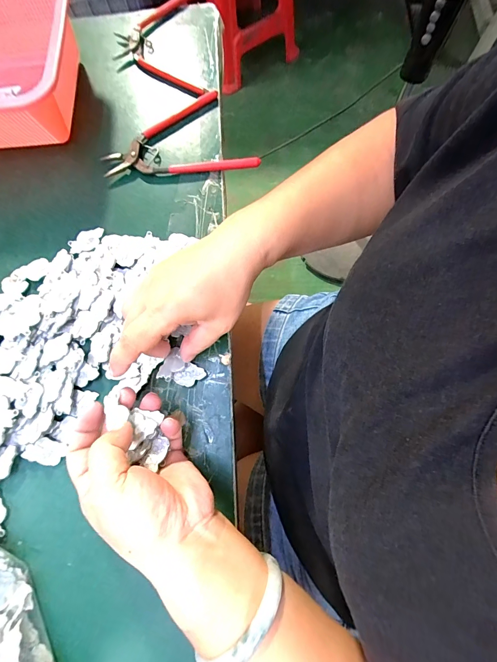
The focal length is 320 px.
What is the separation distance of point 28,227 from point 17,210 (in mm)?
26

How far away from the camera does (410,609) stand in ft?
0.434

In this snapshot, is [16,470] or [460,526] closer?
[460,526]

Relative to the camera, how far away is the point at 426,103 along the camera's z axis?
9.79 inches

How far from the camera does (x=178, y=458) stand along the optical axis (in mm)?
243

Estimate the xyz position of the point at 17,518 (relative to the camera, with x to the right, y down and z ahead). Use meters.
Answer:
(-0.192, 0.156, 0.264)

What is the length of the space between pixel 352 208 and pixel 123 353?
21.4cm

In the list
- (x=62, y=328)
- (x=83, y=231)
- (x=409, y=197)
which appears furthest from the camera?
(x=83, y=231)

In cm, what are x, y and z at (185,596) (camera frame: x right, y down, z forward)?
(-3.6, 15.0, 18.0)

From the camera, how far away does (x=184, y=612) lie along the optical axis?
178 mm

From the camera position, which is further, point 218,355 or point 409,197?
point 218,355

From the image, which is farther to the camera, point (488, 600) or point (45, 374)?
point (45, 374)

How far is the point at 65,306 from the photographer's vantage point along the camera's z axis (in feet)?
0.958

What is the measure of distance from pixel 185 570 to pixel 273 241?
21.6 centimetres

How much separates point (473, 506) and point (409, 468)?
0.025 m

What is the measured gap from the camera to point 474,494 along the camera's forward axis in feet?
0.421

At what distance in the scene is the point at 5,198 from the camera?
13.53 inches

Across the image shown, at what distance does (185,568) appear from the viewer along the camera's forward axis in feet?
0.600

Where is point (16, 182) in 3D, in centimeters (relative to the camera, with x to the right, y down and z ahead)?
(-25.4, -16.2, 34.7)

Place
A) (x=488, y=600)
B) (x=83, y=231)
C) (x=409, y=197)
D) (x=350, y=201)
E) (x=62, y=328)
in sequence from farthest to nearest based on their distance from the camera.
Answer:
(x=83, y=231)
(x=62, y=328)
(x=350, y=201)
(x=409, y=197)
(x=488, y=600)

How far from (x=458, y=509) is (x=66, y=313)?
313 mm

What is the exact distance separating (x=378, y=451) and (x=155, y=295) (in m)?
0.167

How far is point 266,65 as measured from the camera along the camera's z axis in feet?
3.859
